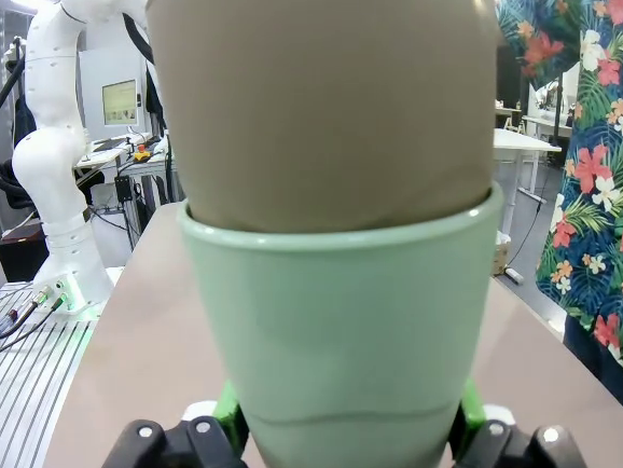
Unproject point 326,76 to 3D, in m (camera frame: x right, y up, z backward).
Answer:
(0.002, 0.024, -0.056)

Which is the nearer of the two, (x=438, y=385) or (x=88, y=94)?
(x=438, y=385)

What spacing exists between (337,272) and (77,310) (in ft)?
2.854

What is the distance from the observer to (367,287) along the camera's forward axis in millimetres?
68

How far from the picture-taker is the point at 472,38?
0.057m

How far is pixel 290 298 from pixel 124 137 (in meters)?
3.435

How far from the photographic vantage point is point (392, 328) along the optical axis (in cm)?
7.1

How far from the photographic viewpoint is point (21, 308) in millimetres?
753

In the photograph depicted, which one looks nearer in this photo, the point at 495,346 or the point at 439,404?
the point at 439,404

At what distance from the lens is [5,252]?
1.785 metres

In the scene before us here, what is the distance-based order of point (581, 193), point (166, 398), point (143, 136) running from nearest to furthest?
1. point (166, 398)
2. point (581, 193)
3. point (143, 136)

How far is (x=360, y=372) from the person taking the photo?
0.076 m

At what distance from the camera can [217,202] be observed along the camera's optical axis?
71mm

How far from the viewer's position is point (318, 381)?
0.078m

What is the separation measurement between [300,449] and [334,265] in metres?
0.059

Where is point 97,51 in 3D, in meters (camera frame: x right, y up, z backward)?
(-2.980, 2.566, -4.390)

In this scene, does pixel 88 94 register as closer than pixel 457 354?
No

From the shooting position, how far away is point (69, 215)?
0.697 metres

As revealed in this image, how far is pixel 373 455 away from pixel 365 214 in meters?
0.067

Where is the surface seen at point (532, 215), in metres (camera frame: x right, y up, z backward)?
(2.204, 0.210, -3.413)

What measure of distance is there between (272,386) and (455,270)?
48mm

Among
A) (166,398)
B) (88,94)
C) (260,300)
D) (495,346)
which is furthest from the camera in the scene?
(88,94)

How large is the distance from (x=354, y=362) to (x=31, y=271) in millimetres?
2423
